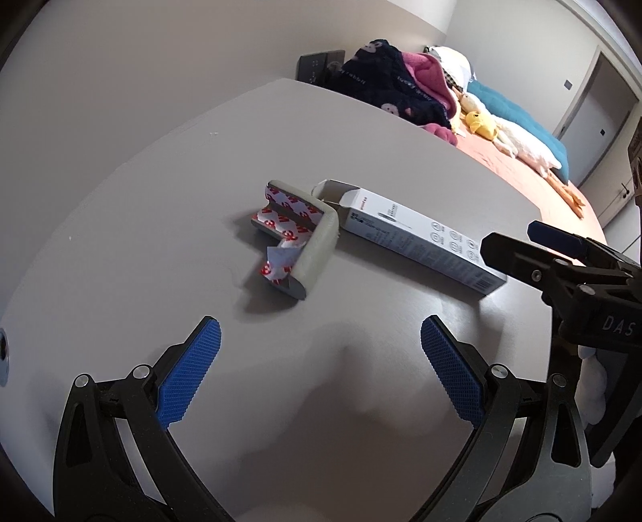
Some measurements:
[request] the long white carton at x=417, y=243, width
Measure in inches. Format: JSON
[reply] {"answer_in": 1.3}
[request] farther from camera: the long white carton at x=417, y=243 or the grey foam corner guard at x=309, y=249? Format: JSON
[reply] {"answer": "long white carton"}
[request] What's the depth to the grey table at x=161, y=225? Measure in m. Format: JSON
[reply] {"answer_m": 0.170}
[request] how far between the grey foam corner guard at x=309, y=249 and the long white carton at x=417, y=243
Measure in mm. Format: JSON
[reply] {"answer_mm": 82}
